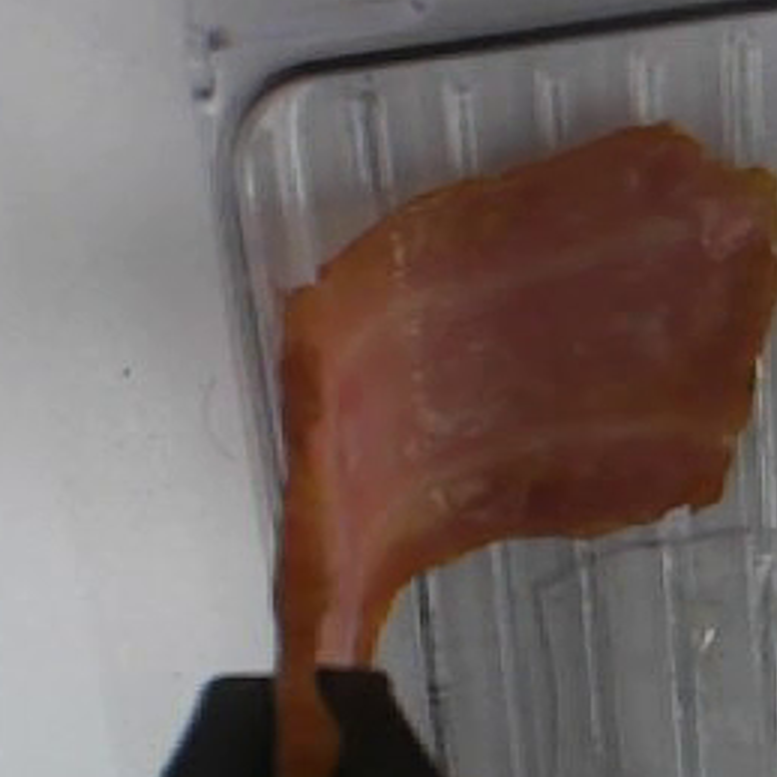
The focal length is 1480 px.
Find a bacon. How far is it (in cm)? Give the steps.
Position in the image: (520, 358)
Endpoints: (336, 255), (561, 536)
Span in the image = √((561 − 336)² + (536 − 255)²) = 360 px
Real span ≈ 4.7 cm
Depth = focal length × real span ÷ span in the image = 1480 × 4.7 ÷ 360 = 19.3 cm
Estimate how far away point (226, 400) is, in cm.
18.8
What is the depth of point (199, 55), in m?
0.175
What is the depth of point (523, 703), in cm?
20.1
